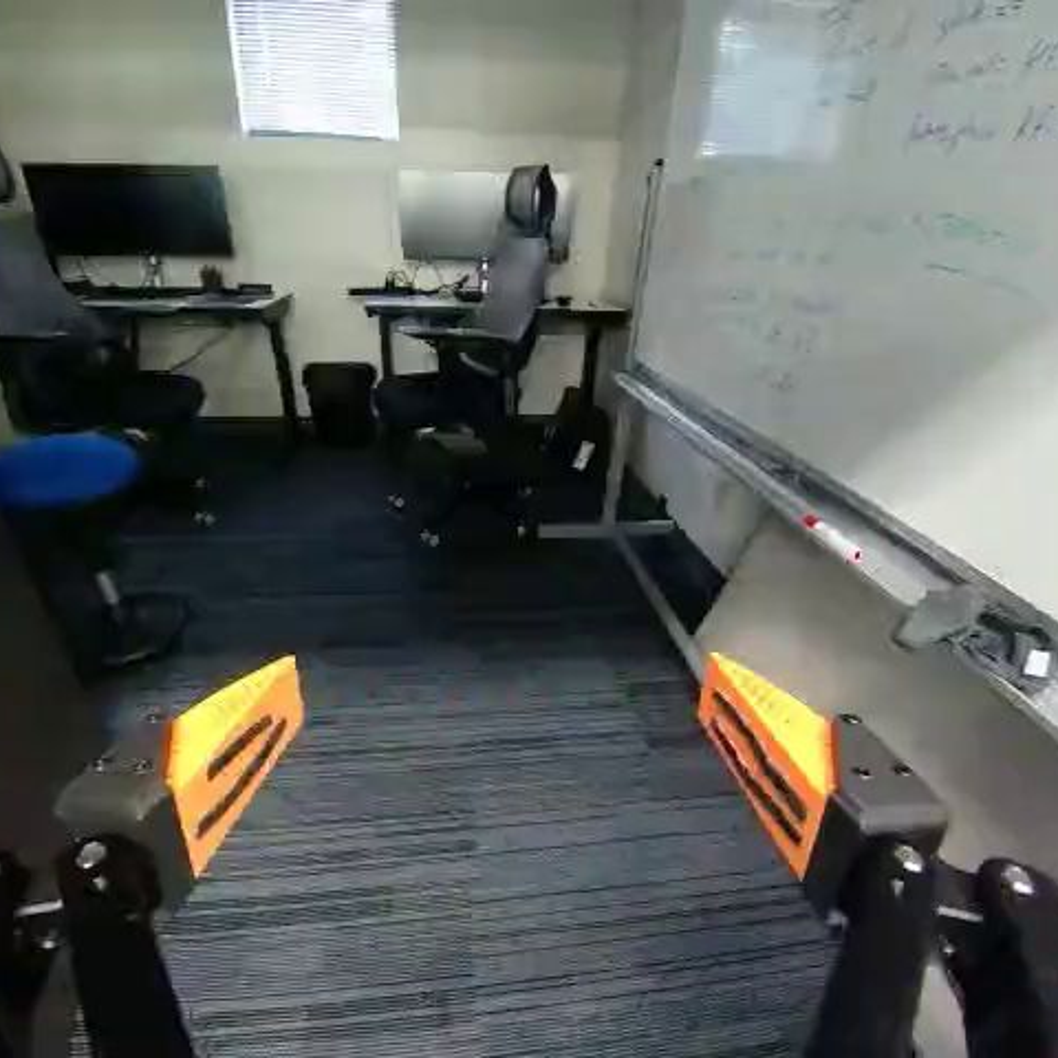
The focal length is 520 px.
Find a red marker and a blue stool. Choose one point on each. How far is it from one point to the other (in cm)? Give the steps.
Red marker: pixel (832, 538), depth: about 79.3 cm
Blue stool: pixel (62, 486), depth: about 113.0 cm
Gap across the image: about 145.9 cm
Depth gap = 113.0 - 79.3 = 33.7 cm
Straight-line distance = sqrt(gap across the image^2 + depth gap^2) = sqrt(145.9^2 + 33.7^2) = 149.7 cm
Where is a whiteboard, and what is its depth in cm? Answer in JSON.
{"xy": [909, 274], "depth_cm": 70.4}
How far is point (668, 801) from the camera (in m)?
1.13
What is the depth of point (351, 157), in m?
2.46
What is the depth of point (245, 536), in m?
2.02
